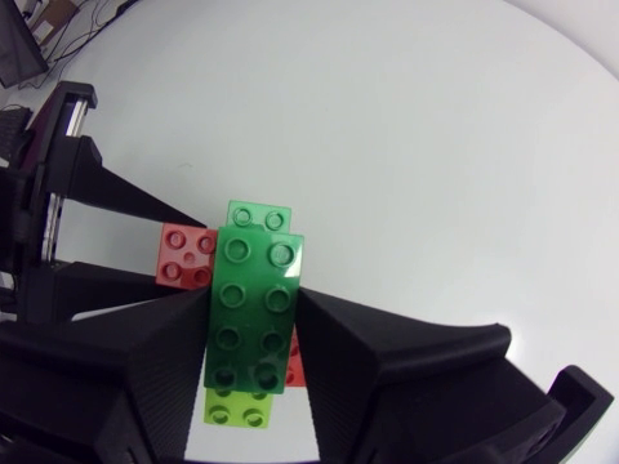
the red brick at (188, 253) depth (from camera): 0.131 m
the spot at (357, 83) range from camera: 0.313 m
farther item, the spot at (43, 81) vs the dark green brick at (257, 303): the spot at (43, 81)
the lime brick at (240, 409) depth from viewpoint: 0.114 m
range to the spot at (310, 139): 0.303 m
